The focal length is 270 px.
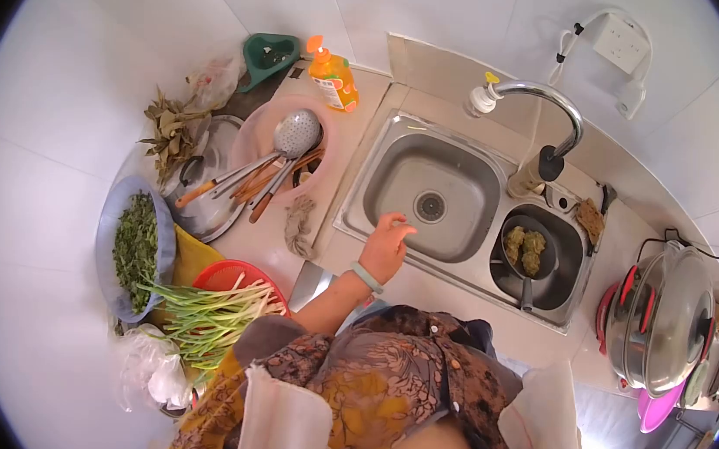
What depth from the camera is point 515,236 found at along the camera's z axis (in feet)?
2.225

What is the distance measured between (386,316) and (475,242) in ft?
1.352

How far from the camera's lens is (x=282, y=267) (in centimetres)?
77.7

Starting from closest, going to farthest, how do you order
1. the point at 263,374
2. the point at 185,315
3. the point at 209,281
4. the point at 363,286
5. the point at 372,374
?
1. the point at 263,374
2. the point at 372,374
3. the point at 363,286
4. the point at 185,315
5. the point at 209,281

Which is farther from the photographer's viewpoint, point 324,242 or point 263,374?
point 324,242

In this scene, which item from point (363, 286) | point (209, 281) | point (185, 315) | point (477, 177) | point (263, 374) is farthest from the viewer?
point (477, 177)

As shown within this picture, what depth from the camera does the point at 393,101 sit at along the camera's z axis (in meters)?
0.706

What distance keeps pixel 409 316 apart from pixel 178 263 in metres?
0.714

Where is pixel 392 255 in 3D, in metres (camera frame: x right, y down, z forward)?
(0.054, 0.051, 0.435)

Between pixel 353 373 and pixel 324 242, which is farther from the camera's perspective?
pixel 324 242

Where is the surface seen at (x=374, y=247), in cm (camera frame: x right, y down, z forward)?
(2.4, 3.7, 44.3)

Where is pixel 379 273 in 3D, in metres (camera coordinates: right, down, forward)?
(0.033, 0.081, 0.438)

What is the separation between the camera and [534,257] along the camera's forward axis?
622 millimetres

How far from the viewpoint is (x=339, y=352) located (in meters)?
0.262

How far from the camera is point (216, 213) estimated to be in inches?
29.09

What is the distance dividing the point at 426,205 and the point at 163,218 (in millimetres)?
799

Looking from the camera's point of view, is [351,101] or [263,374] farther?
[351,101]

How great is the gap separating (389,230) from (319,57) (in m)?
0.415

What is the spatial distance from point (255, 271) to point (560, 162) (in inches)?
30.15

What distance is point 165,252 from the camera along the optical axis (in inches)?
23.71

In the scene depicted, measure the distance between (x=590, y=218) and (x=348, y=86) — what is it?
0.734 metres

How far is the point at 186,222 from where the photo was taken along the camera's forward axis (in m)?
0.730

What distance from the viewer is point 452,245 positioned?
29.71 inches
